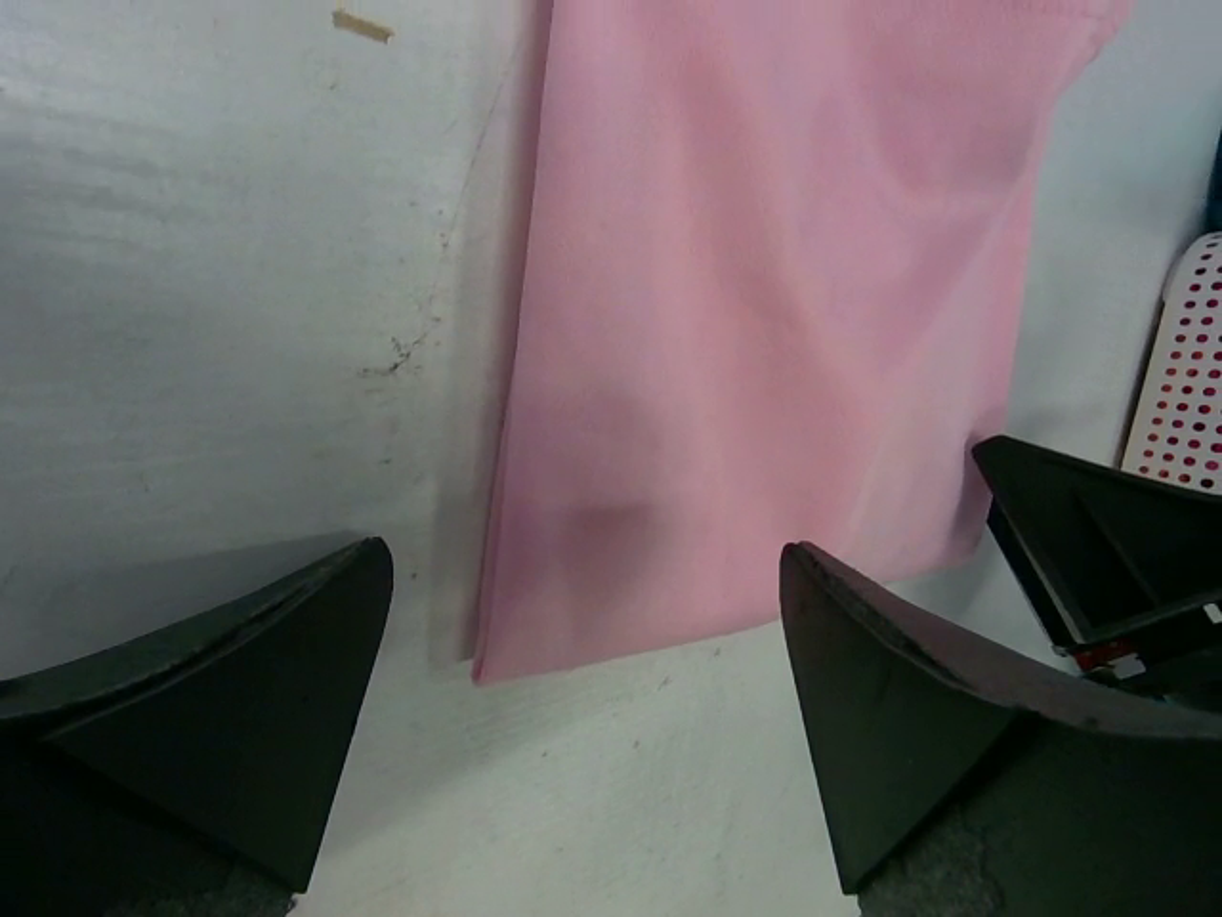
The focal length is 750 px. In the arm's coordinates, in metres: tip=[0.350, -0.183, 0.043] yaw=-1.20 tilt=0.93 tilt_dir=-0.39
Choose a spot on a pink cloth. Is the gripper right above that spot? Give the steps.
Pink cloth: pixel (783, 218)
Spot straight below the gripper: (503, 519)
Gap right in the picture ≈ 0.080 m
Gap up in the picture ≈ 0.068 m
Picture right, in the arm's axes = (cos(yaw), sin(yaw)) = (cos(-1.20), sin(-1.20)) = (0.362, -0.932)
Picture up, in the arm's axes = (-sin(yaw), cos(yaw)) = (0.932, 0.362)
Move = gap right × picture right + gap up × picture up = 0.080 × (0.362, -0.932) + 0.068 × (0.932, 0.362) = (0.092, -0.050) m
New position = tip + move = (0.350, -0.183) + (0.092, -0.050) = (0.442, -0.233) m
Distance to move = √(0.092² + (-0.050)²) = 0.105 m
Lined up (within 0.02 m)? 0.105 ≥ 0.02, so no
